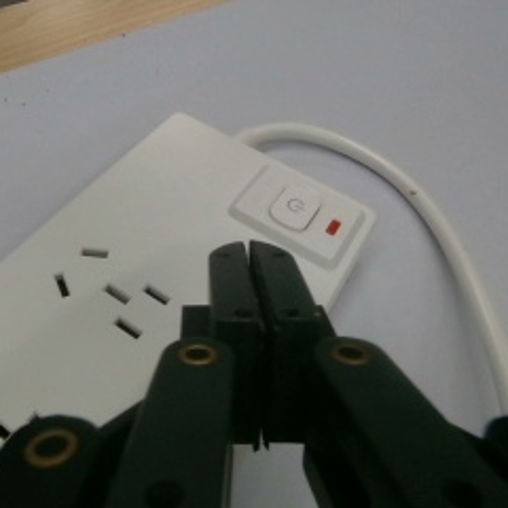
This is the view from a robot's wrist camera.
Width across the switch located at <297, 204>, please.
1.2 centimetres
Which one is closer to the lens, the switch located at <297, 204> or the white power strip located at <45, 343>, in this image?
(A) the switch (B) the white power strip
B
